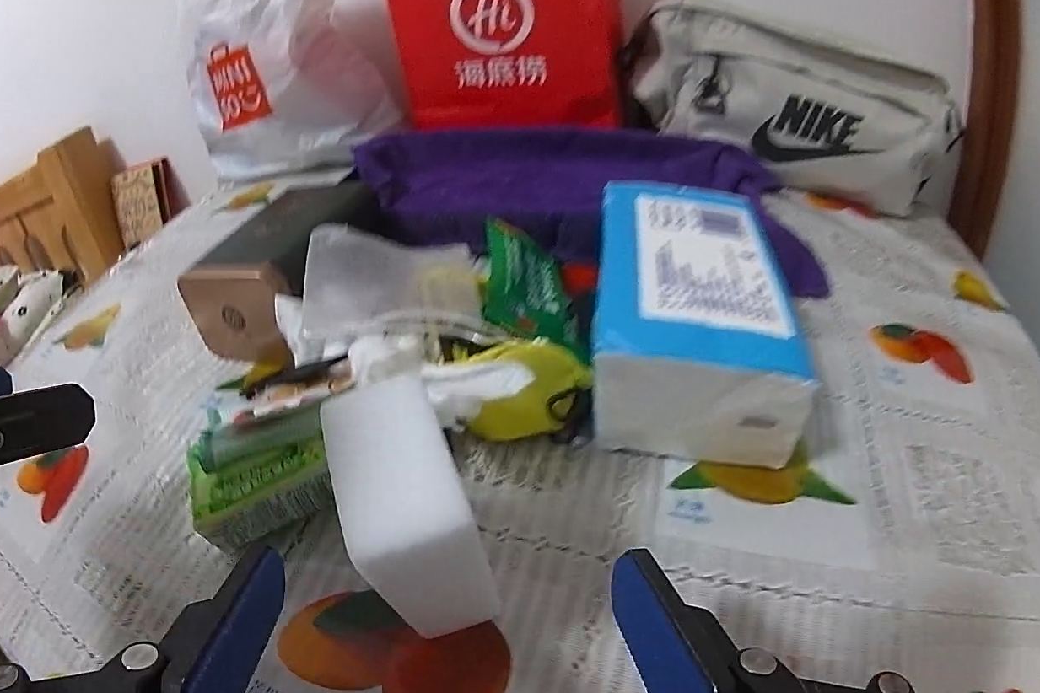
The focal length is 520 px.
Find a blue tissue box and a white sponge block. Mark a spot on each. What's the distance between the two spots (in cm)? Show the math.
Blue tissue box: pixel (705, 370), depth ≈ 16.8 cm
White sponge block: pixel (410, 534), depth ≈ 11.0 cm
Offset in the image plane ≈ 10.8 cm
Depth offset = 16.8 - 11.0 = 5.8 cm
Total distance = √(offset in the image plane² + depth offset²) = √(10.8² + 5.8²) = 12.3 cm
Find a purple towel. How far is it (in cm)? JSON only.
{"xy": [541, 179], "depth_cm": 42.2}
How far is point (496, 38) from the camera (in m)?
0.413
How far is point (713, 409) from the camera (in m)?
0.180
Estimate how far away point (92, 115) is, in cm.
73.5
